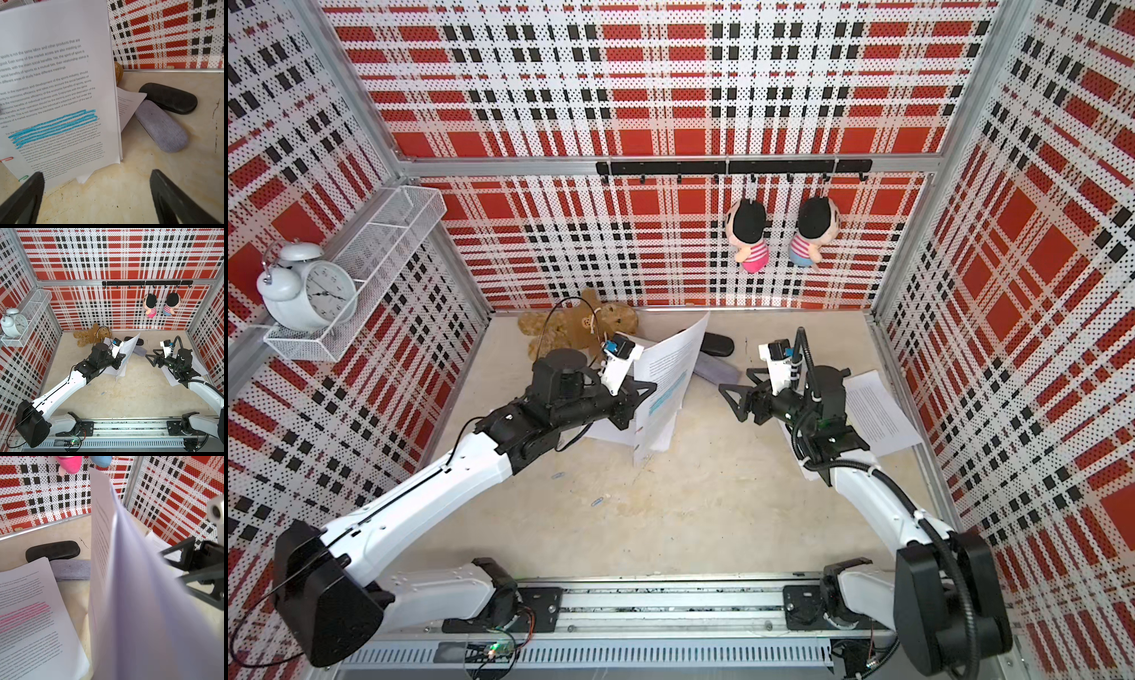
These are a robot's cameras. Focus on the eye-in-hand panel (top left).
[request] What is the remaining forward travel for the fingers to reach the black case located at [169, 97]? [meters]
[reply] The black case located at [169, 97]: 0.261 meters.
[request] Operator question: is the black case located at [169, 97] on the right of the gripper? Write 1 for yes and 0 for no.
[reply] 1
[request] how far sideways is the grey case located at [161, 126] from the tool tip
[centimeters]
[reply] Should be 15.4 centimeters right.
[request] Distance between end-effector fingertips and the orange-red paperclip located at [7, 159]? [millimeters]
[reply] It measures 198 millimeters.
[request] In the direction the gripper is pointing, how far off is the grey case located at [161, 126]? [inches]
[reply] 7.5 inches forward.
